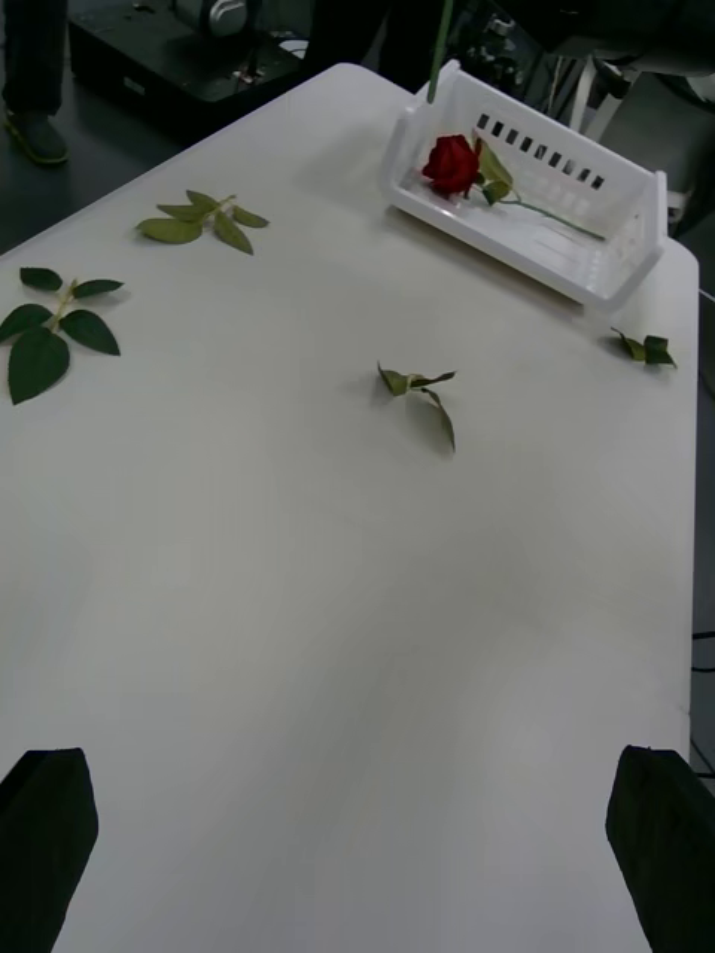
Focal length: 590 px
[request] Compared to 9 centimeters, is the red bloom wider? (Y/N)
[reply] N
